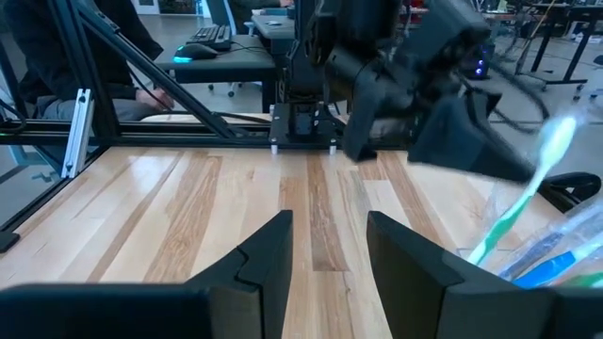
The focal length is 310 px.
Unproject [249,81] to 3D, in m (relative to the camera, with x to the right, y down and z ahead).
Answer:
(-0.160, -0.272, 0.929)

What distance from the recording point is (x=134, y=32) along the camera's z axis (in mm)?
1189

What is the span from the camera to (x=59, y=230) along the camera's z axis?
1.223 feet

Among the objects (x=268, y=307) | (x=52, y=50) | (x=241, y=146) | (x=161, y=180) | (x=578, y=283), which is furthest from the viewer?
(x=52, y=50)

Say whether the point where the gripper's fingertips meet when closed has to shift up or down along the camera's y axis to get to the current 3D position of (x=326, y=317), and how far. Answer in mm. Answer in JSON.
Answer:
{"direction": "down", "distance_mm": 120}

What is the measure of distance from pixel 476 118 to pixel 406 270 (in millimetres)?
207

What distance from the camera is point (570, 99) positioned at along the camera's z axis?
3630 millimetres

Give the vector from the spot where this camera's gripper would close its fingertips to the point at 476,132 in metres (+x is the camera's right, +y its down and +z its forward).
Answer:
(0.116, -0.046, 0.111)

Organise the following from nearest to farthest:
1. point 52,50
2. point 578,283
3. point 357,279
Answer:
point 578,283, point 357,279, point 52,50

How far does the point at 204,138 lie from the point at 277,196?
0.211 metres

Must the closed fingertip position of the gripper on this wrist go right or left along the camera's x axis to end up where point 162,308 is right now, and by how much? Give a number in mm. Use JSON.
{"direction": "left", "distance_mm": 27}

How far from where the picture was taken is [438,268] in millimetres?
65

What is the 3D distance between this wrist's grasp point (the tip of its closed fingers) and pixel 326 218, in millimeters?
302

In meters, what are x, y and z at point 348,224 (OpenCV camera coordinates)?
(0.061, 0.070, 0.399)

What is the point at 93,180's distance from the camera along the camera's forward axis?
1.542 ft

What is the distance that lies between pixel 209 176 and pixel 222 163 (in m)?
0.044

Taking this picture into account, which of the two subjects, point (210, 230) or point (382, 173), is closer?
point (210, 230)

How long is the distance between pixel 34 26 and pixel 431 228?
1.316 metres

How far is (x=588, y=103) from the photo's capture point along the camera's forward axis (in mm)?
3563

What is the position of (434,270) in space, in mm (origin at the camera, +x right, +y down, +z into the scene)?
(28, 21, 64)

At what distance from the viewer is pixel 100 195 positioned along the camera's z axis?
1.435 ft

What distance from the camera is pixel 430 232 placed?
39.1cm

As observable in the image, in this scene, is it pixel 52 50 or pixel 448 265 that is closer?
pixel 448 265

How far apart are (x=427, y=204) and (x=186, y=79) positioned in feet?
2.453

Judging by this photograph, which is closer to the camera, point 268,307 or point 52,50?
point 268,307

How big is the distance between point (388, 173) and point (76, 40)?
538mm

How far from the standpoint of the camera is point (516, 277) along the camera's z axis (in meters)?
0.234
